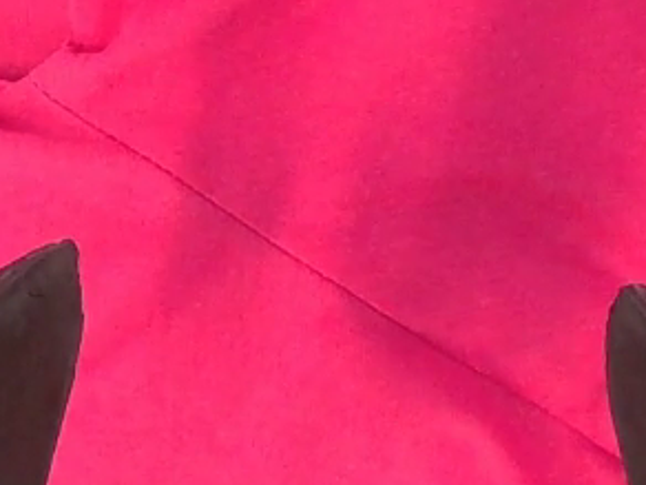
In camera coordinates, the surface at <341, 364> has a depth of 22.6 centimetres.
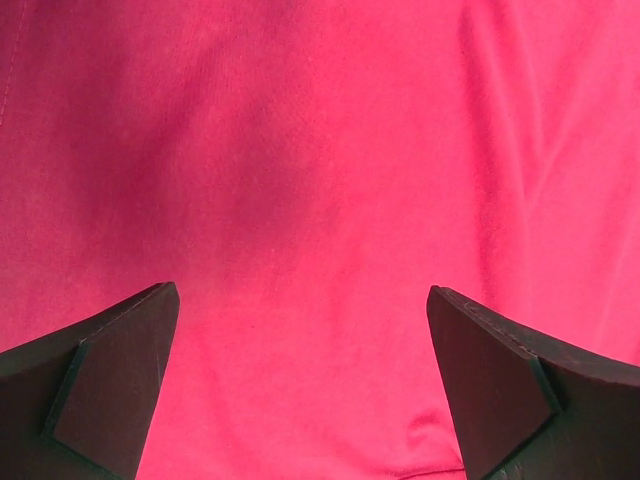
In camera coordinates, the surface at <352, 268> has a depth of 21.4 centimetres.
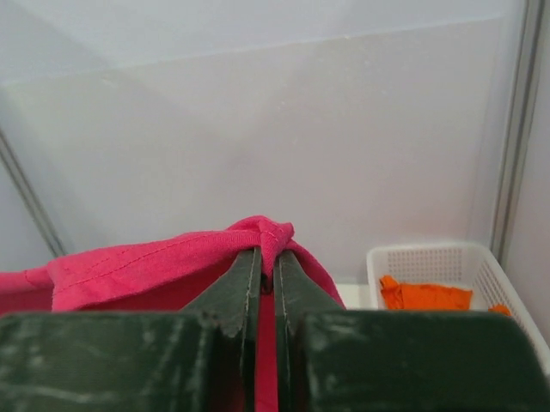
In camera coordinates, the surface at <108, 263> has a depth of 15.3 centimetres.
